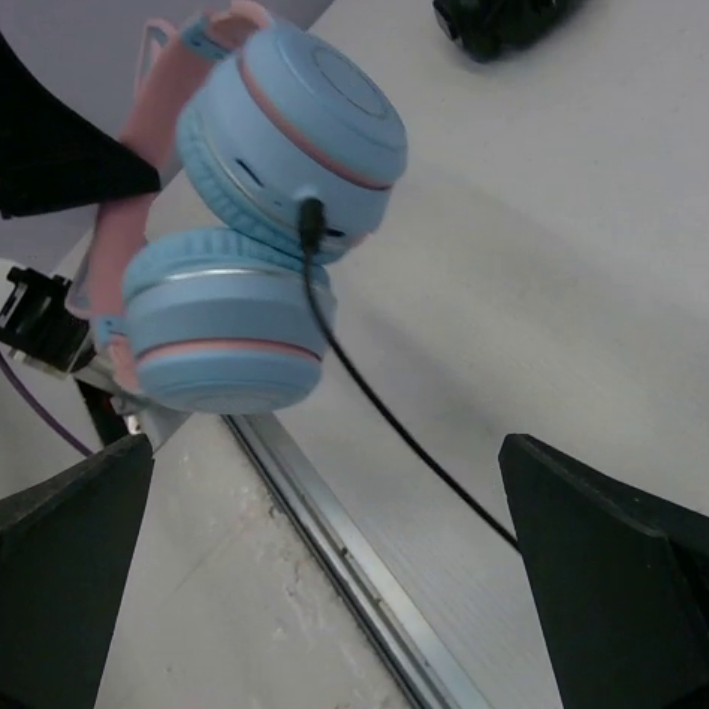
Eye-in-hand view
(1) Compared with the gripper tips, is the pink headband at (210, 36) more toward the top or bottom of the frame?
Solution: The pink headband at (210, 36) is nearer the top of the frame than the gripper tips.
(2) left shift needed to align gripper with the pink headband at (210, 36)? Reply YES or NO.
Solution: YES
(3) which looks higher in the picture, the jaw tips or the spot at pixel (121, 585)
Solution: In the picture, the jaw tips appear higher than the spot at pixel (121, 585).
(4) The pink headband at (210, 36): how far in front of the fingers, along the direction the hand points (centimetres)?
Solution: Looks like 22.0 centimetres.
